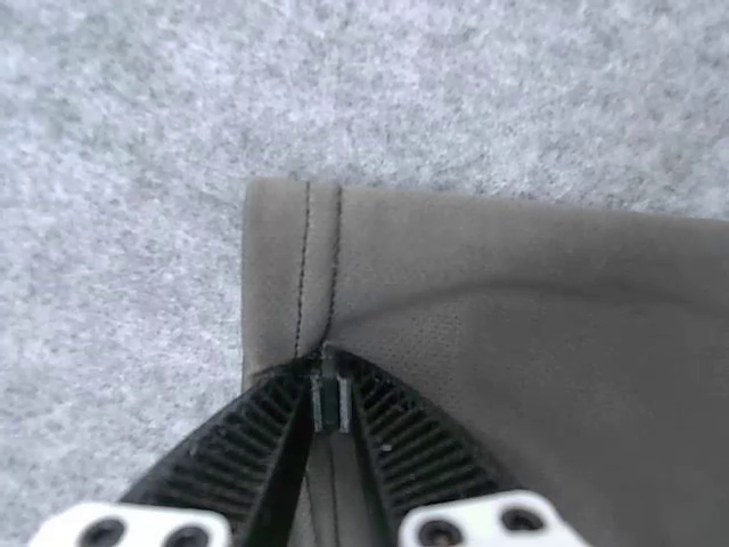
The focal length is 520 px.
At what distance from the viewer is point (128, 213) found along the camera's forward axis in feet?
0.39

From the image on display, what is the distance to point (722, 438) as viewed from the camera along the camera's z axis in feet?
0.40

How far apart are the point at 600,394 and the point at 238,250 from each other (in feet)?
0.30

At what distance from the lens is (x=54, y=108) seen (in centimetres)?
11.6

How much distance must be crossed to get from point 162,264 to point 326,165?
0.04 meters

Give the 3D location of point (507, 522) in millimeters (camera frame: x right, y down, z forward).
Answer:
(21, 35, 72)

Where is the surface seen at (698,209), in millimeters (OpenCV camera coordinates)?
(80, -14, 120)

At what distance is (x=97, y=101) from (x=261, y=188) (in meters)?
0.04

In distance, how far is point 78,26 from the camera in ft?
0.37

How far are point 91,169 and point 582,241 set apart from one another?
111mm

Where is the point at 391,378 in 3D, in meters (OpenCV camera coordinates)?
(0.008, 0.023, 0.107)

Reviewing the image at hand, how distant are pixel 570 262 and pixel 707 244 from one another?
0.03m

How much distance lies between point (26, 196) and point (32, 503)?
74 mm

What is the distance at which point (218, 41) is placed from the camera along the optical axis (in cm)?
11.4

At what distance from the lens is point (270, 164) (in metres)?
0.12

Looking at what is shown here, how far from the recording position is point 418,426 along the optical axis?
9.3 cm

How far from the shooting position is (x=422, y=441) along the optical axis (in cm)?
8.9

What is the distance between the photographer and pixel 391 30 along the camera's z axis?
0.376 feet
